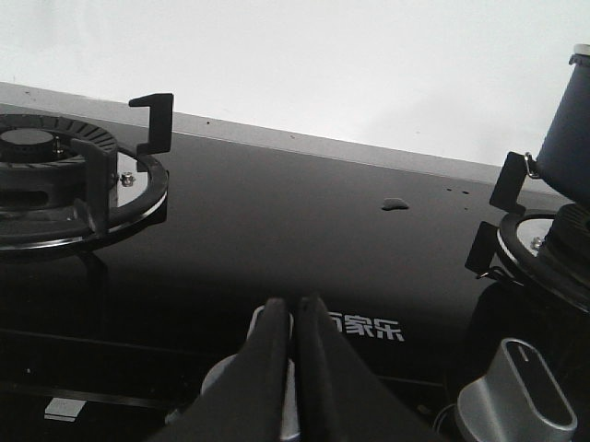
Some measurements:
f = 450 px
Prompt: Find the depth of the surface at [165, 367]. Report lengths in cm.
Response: 19.3 cm

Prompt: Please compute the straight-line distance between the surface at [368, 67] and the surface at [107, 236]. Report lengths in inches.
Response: 14.8 in

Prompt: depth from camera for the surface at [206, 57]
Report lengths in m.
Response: 0.530 m

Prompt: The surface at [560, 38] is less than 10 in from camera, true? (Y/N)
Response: N

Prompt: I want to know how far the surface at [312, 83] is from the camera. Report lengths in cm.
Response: 54.5 cm

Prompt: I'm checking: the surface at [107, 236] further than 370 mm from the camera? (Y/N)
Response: N

